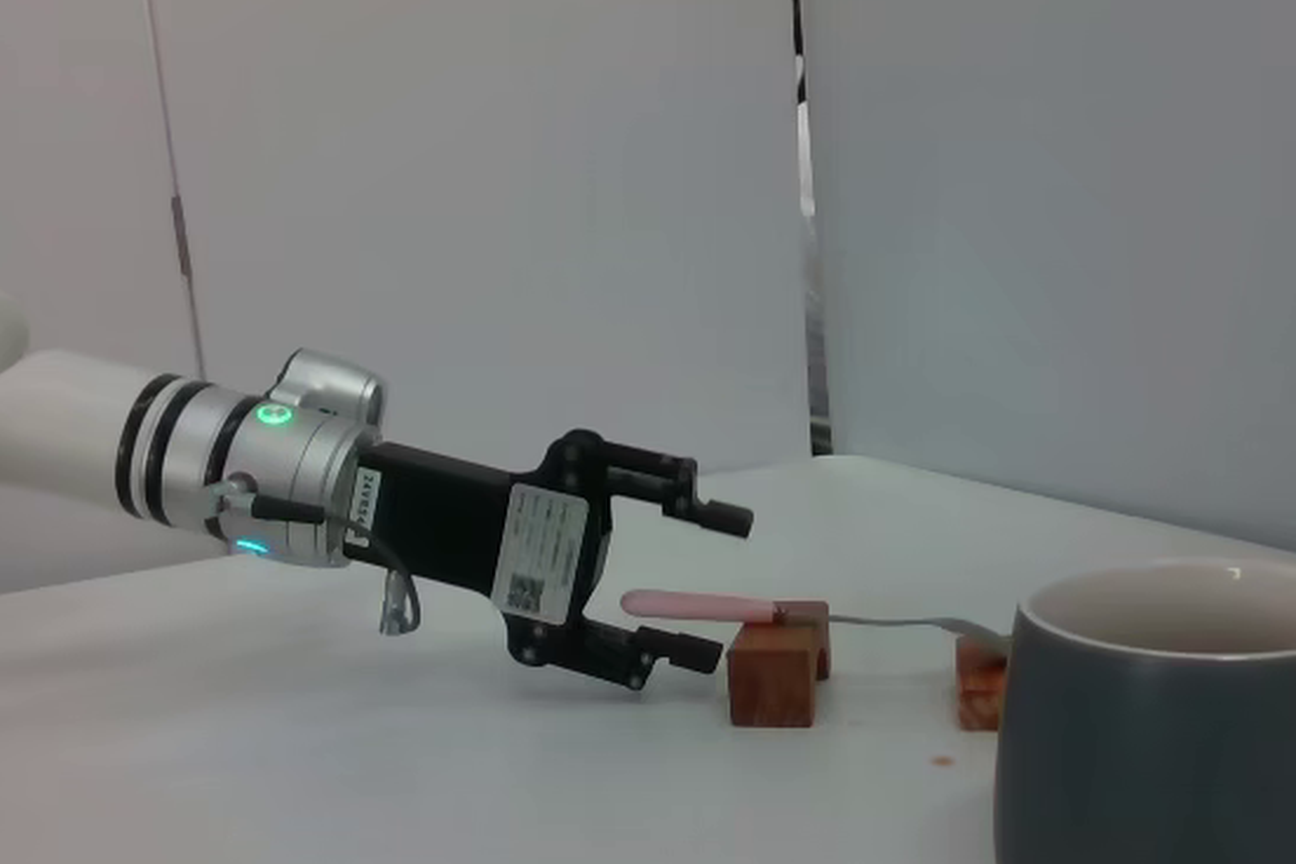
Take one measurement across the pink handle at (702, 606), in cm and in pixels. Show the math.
Physical span ≈ 6.0 cm
Edge pixels: (620, 602), (778, 610)
Apparent span = √((778 − 620)² + (610 − 602)²) = 158 px
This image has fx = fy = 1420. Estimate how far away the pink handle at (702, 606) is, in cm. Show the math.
Depth = focal length × physical span ÷ apparent span = 1420 × 6.0 ÷ 158 = 53.9 cm
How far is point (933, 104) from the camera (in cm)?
85.8
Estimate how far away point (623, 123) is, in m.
0.907
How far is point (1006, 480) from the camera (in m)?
0.866
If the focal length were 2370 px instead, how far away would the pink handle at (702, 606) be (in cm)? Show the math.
Depth = focal length × physical span ÷ apparent span = 2370 × 6.0 ÷ 158 = 90.0 cm
